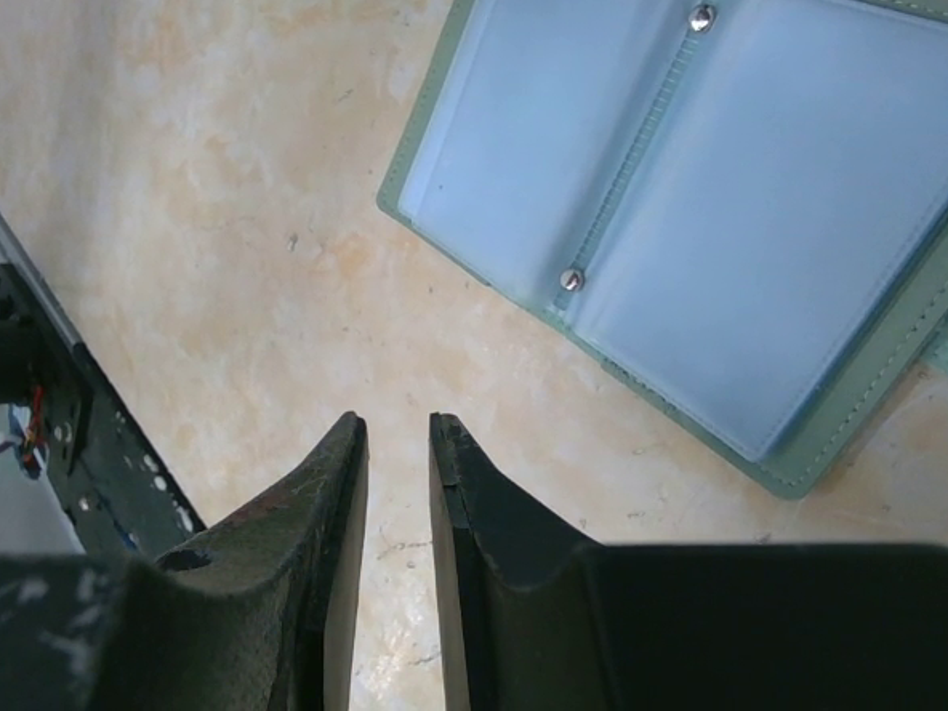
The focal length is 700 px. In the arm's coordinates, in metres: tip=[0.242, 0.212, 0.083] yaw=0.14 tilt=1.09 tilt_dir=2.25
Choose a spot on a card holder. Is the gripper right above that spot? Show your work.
Card holder: pixel (713, 138)
Going straight down, the gripper lands at: (576, 402)
Gap right in the picture ≈ 0.041 m
Gap up in the picture ≈ 0.069 m
Picture right, in the arm's axes = (cos(yaw), sin(yaw)) = (cos(0.14), sin(0.14)) = (0.990, 0.140)
Picture up, in the arm's axes = (-sin(yaw), cos(yaw)) = (-0.140, 0.990)
Move = gap right × picture right + gap up × picture up = 0.041 × (0.990, 0.140) + 0.069 × (-0.140, 0.990) = (0.031, 0.074) m
Target = tip + move = (0.242, 0.212) + (0.031, 0.074) = (0.273, 0.286) m
Length of the move = √(0.031² + 0.074²) = 0.080 m
Lined up (within 0.02 m)? 0.080 ≥ 0.02, so no
